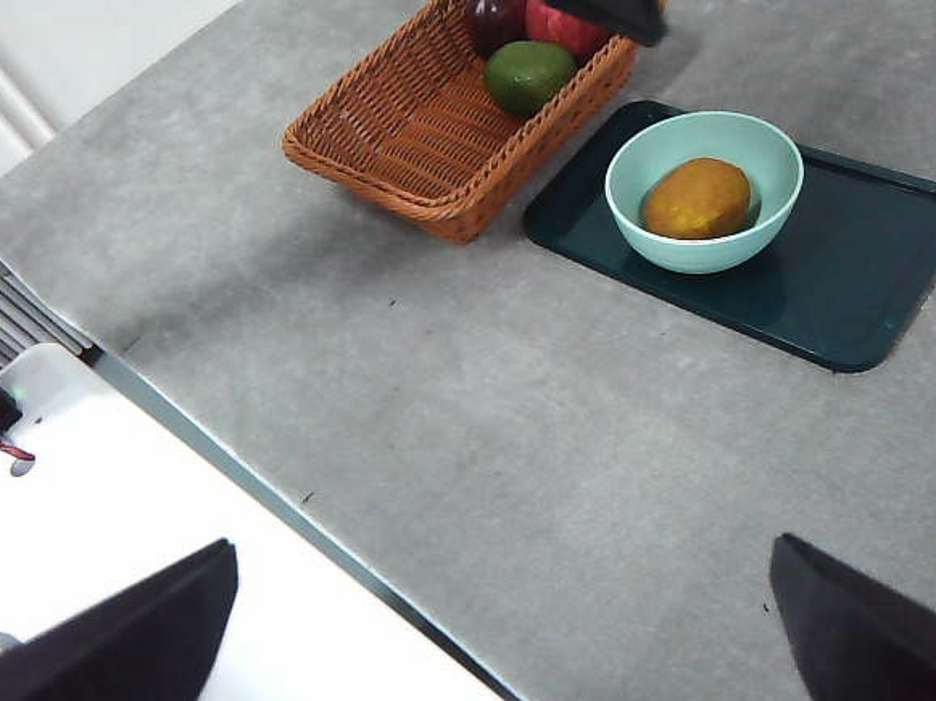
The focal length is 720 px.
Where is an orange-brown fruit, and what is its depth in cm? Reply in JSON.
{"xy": [696, 197], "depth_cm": 45.8}
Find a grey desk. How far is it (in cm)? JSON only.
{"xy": [508, 419], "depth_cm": 45.6}
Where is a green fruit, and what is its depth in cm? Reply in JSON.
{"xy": [529, 73], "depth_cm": 55.2}
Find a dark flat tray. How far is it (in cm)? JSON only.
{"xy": [854, 274], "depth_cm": 45.9}
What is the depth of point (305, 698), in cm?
38.8
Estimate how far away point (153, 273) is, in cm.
60.3
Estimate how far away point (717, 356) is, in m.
0.450
